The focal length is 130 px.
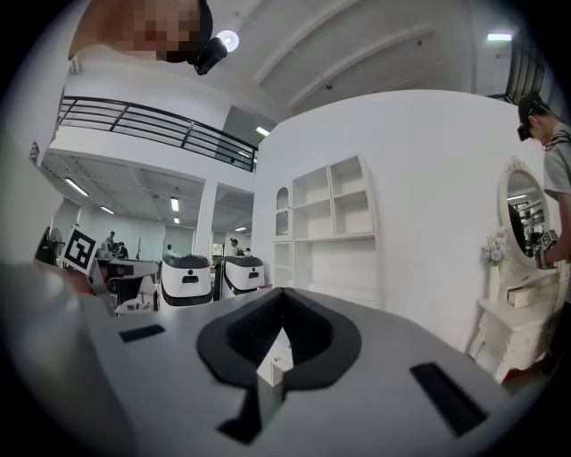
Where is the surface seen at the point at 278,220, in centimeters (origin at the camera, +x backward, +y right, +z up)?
(-141.6, -6.2, 3.2)

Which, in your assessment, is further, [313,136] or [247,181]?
[247,181]

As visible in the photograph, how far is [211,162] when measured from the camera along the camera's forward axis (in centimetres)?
218.5

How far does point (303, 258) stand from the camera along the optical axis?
1.311 meters

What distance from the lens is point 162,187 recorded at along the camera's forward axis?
2575 mm

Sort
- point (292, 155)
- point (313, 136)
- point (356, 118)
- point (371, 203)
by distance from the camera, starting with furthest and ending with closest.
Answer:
point (292, 155)
point (313, 136)
point (356, 118)
point (371, 203)

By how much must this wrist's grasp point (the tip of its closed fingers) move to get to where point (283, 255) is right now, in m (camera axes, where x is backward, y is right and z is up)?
(-1.367, -0.008, -0.301)

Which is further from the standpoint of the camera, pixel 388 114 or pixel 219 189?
pixel 219 189

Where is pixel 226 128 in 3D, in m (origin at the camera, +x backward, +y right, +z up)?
(-3.454, -1.802, 2.957)

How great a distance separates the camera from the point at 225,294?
153.0cm

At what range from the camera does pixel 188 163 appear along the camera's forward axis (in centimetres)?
191.2

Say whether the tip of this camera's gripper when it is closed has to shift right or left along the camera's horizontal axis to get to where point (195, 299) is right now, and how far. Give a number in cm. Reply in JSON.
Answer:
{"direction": "left", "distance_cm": 90.8}

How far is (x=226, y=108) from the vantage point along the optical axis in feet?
9.119

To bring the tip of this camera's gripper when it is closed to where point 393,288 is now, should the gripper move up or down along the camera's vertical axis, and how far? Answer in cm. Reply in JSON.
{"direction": "down", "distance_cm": 43.1}

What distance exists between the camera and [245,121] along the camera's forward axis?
353.9 cm

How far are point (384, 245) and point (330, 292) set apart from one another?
2.054 feet

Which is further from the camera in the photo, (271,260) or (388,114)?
(271,260)

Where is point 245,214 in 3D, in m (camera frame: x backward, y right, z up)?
(-4.884, -1.442, 0.343)

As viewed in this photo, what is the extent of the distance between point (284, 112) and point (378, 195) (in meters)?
4.818

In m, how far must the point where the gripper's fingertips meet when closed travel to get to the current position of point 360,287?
1.183

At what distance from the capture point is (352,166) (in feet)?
3.448

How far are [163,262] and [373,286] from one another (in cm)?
196.9

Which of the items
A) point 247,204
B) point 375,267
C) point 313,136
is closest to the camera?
point 375,267

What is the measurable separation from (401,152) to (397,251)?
817 mm

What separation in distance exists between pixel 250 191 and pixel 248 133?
2792 millimetres

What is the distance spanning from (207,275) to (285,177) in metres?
1.679

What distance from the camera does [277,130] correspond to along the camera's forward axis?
243.0 cm
